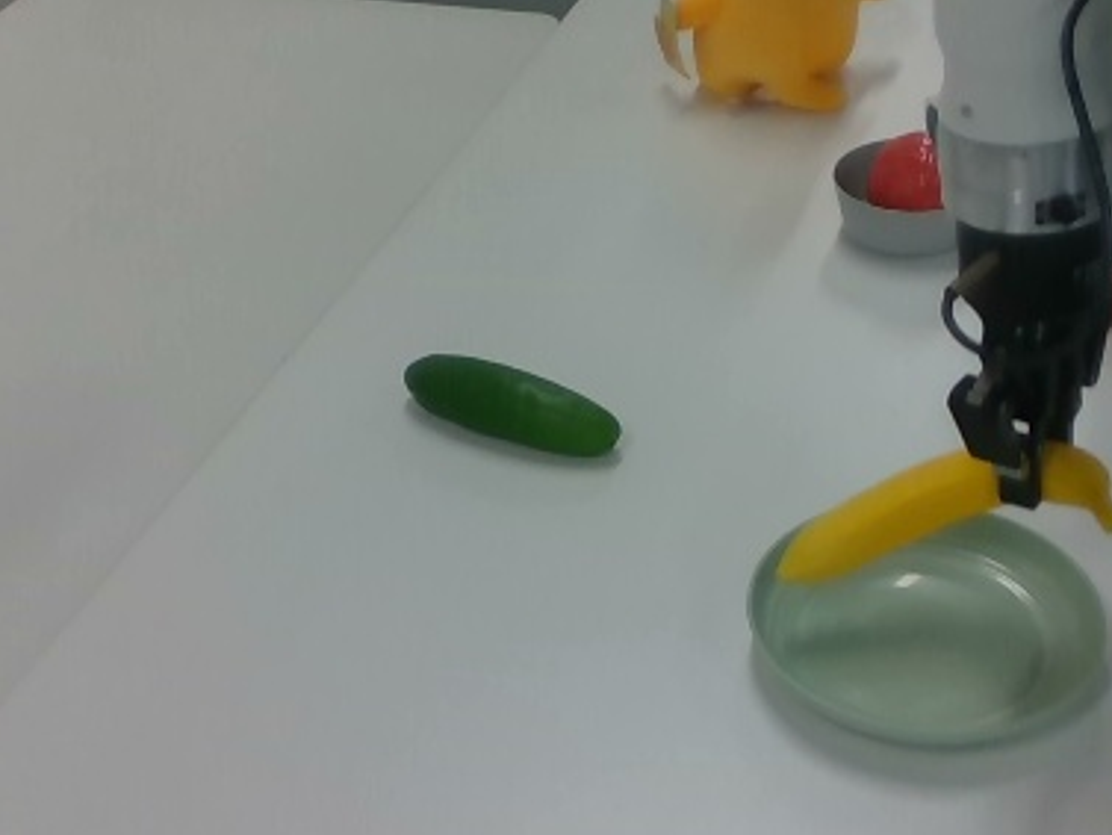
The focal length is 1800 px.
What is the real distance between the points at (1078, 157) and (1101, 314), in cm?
15.7
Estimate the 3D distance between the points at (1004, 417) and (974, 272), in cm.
7.5
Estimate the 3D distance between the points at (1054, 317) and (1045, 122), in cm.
11.0
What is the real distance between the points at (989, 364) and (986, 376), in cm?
0.7
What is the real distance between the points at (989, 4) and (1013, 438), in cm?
23.3
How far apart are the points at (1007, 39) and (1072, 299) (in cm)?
14.7
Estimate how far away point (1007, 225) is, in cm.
85.9
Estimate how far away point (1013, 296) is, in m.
0.888
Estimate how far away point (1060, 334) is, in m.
0.934
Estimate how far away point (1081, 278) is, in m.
0.881
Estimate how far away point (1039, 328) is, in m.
0.914
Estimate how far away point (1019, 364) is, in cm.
90.7
